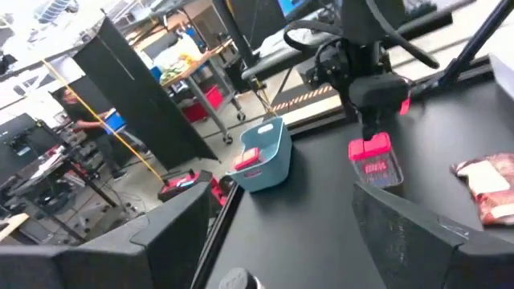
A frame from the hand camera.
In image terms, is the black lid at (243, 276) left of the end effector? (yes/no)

Yes.

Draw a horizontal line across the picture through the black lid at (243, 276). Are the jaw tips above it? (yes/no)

Yes.

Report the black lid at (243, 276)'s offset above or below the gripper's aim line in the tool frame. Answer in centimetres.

down by 19.4

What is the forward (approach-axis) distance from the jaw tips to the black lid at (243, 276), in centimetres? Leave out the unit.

14.0

